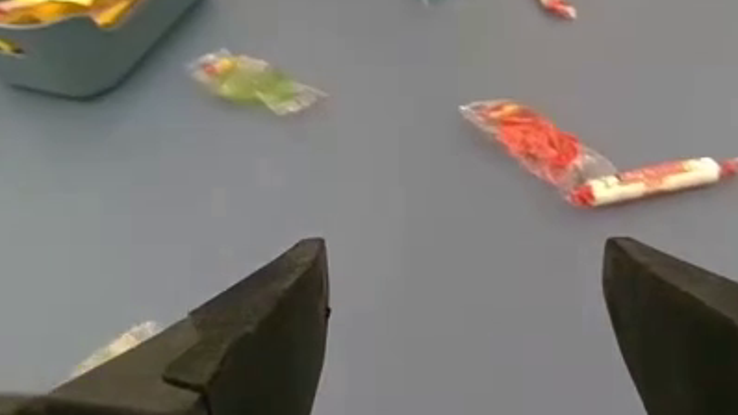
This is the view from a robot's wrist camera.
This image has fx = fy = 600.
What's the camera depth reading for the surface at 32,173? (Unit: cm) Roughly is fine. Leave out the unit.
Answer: 33
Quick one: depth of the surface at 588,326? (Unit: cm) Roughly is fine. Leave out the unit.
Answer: 24
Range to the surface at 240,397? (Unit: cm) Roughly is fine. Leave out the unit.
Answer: 7
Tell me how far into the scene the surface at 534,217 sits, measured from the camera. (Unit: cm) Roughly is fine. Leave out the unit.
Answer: 28
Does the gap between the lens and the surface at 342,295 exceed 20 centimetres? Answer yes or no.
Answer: yes
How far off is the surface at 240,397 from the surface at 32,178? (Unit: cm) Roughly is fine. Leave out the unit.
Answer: 30
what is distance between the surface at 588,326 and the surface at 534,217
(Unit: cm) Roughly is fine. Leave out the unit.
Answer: 6
